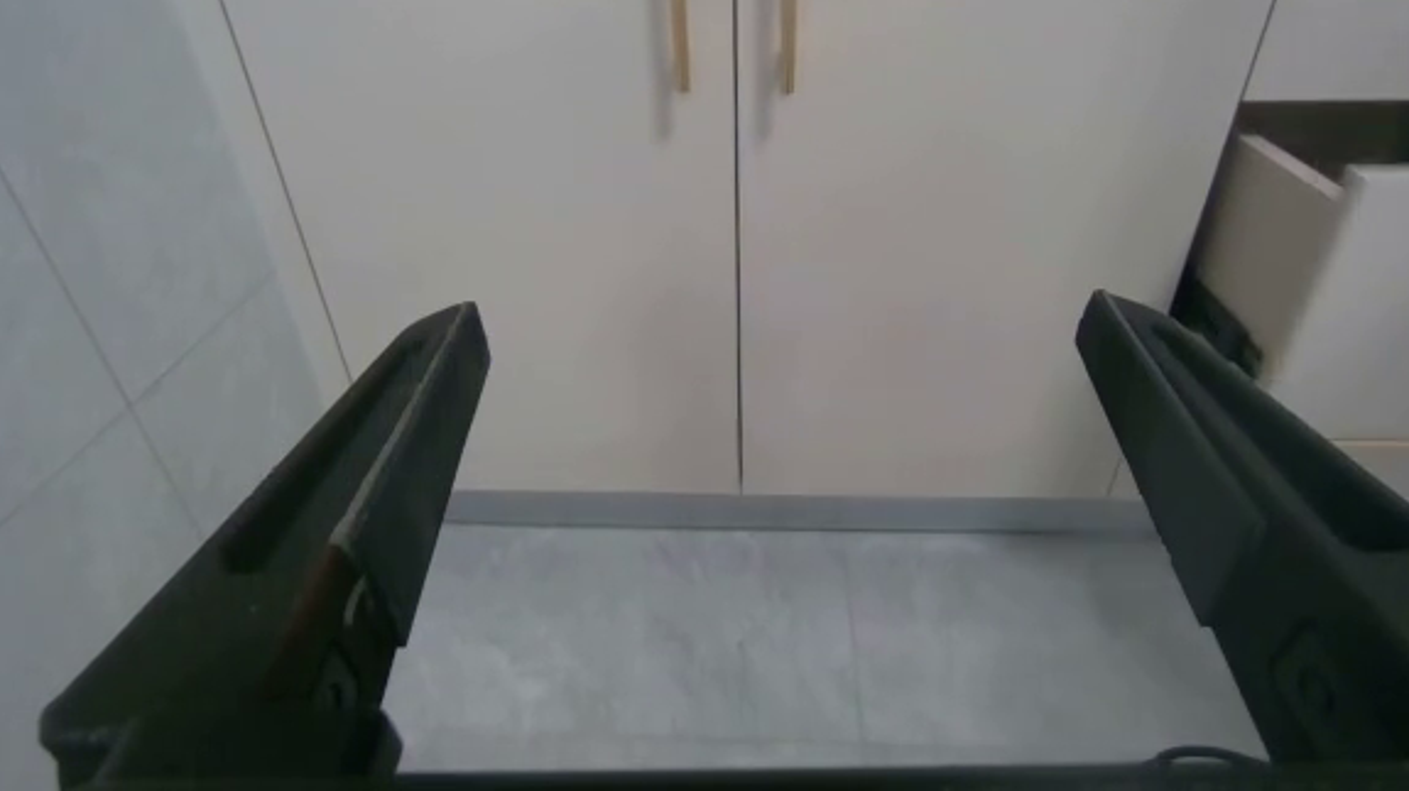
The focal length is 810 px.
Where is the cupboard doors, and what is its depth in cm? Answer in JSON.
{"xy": [721, 179], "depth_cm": 68.8}
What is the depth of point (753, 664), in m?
0.86
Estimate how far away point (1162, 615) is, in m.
0.89
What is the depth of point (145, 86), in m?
0.59
